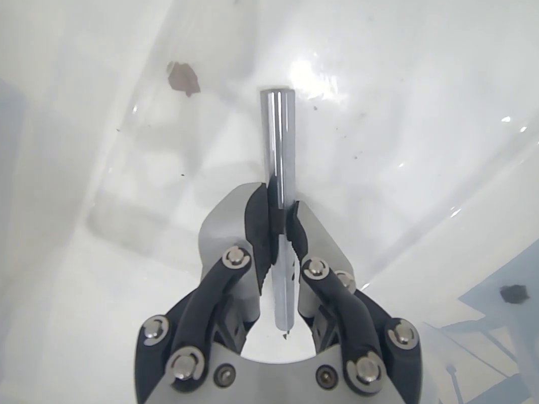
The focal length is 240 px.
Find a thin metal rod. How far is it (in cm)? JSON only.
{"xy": [278, 101], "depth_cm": 10.5}
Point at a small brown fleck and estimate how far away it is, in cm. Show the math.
Pixel: (183, 79)
Edges: (169, 82), (196, 75)
Apparent size = sqrt((196 - 169)^2 + (82 - 75)^2) = 28 px
Real size ≈ 1.2 cm
Distance = focal length * real size / apparent size = 240 * 1.2 / 28 = 10.3 cm
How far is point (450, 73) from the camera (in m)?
0.100
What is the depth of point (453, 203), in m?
0.131
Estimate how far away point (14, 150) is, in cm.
10.3
